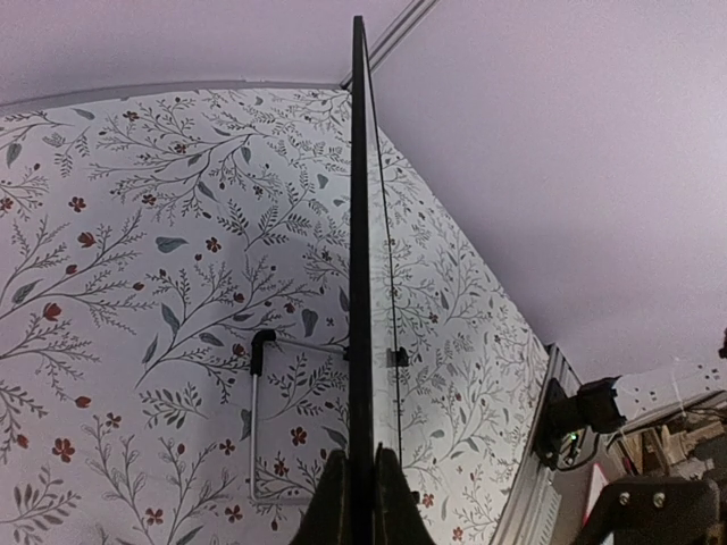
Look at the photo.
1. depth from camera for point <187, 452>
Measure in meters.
0.251 meters.
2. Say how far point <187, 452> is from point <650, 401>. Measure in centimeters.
58.7 centimeters.
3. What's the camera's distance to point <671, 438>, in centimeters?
100.2 centimeters.
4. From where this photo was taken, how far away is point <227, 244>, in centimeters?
37.7 centimeters.
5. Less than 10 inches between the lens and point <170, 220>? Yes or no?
No.
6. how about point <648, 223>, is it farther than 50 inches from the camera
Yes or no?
No.
